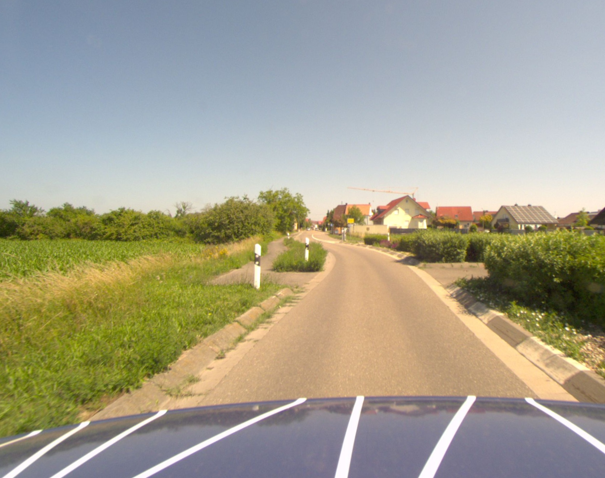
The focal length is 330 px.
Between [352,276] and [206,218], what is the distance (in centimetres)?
3998

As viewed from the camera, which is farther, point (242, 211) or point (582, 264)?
point (242, 211)

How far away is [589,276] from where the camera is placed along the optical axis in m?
4.18

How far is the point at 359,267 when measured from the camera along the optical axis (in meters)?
14.0

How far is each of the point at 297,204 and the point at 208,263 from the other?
175 feet

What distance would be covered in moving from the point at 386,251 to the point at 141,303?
1658cm

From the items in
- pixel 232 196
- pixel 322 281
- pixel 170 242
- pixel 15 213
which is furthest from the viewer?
pixel 15 213

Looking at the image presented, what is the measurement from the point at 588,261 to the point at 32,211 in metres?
76.9

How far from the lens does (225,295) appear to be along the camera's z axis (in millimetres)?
8128

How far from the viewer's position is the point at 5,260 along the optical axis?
24736 millimetres

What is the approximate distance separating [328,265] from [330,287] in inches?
219

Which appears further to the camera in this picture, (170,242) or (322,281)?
(170,242)

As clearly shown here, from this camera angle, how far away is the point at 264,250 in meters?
22.0

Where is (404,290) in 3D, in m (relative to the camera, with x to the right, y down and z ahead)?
(2.74, 1.38, 8.43)

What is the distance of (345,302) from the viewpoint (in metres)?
7.50

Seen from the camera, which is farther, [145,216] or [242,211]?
[145,216]

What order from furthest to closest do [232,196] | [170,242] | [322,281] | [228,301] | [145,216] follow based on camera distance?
[145,216] → [232,196] → [170,242] → [322,281] → [228,301]

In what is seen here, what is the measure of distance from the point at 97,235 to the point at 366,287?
2218 inches

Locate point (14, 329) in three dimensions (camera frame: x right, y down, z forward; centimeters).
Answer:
(-359, 115, 500)

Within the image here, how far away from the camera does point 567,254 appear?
4730mm

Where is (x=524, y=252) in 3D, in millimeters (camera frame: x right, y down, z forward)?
(3876, 240, 5154)

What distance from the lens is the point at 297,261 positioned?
1275 centimetres

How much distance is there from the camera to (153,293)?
27.0 ft
